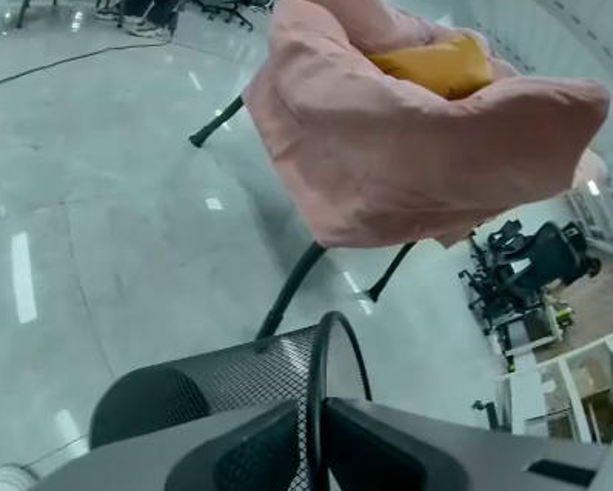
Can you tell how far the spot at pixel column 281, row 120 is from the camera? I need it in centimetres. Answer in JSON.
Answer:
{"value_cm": 39.7}
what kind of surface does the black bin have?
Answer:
mesh, like a wire grid
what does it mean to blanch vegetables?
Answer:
boil briefly, then chill in ice water
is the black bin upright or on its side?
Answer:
on its side
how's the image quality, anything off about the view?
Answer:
It's a bit soft and tilted, with wide-angle distortion and a bluish-green tint.
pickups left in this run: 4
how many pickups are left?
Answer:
4 pickups
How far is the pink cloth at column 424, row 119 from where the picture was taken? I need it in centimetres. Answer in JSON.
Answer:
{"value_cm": 20.3}
